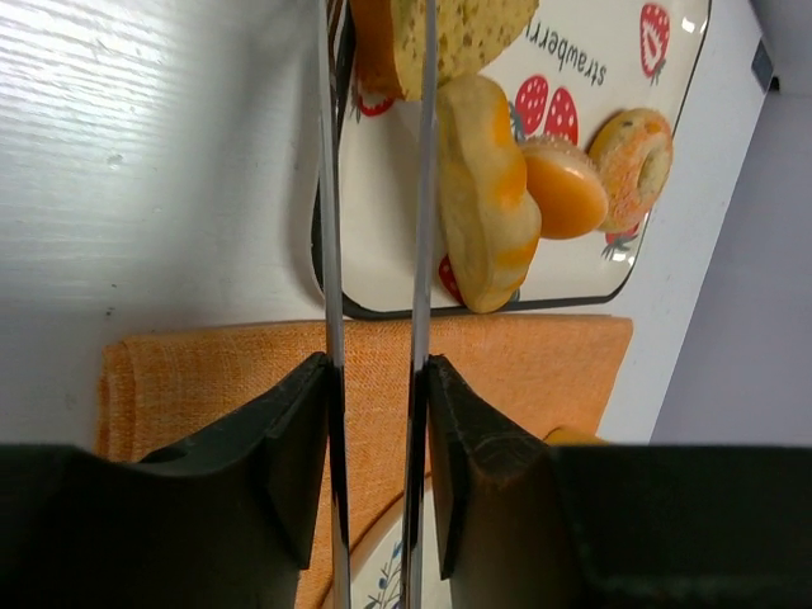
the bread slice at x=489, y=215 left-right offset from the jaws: 0.043 meters to the right.
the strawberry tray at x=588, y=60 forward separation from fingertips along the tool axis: 0.256 meters.
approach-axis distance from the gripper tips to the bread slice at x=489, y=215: 0.080 meters.
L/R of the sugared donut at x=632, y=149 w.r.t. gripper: Right.
